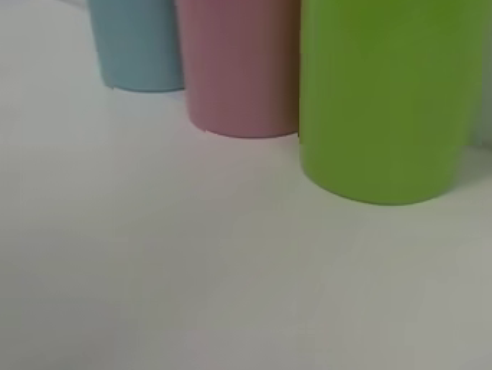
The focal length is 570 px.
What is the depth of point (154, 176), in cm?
50.9
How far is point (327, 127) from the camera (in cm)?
46.3
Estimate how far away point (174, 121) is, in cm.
60.1
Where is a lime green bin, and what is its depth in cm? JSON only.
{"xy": [396, 9], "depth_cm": 38.0}
